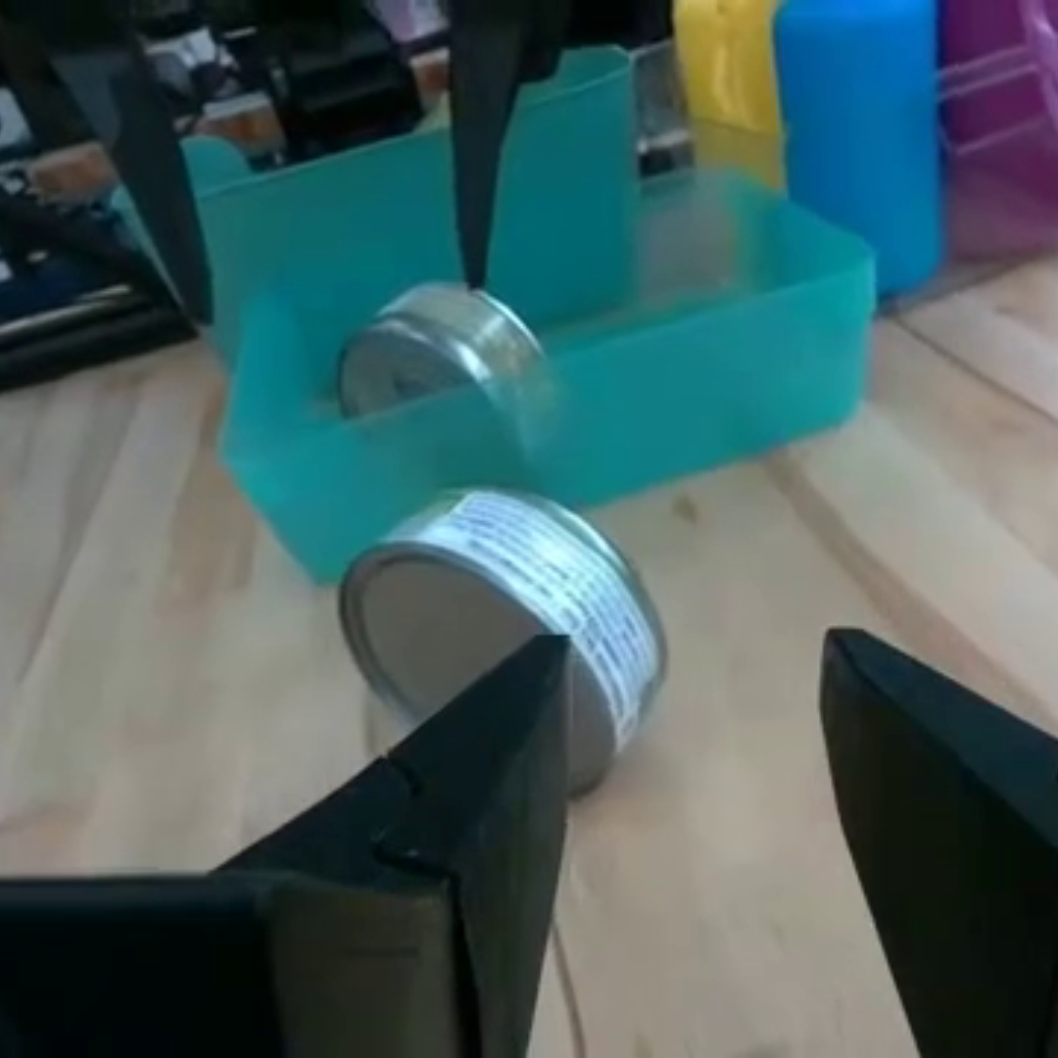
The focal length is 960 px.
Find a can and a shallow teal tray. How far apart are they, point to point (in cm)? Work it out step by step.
Can: pixel (495, 571), depth ≈ 21.7 cm
Shallow teal tray: pixel (709, 368), depth ≈ 35.2 cm
Difference across the image ≈ 9.1 cm
Depth difference = 35.2 - 21.7 = 13.5 cm
Straight-line distance = √(difference across the image² + depth difference²) = √(9.1² + 13.5²) = 16.3 cm
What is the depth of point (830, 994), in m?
0.206
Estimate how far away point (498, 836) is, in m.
0.069
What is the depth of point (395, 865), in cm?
5.8
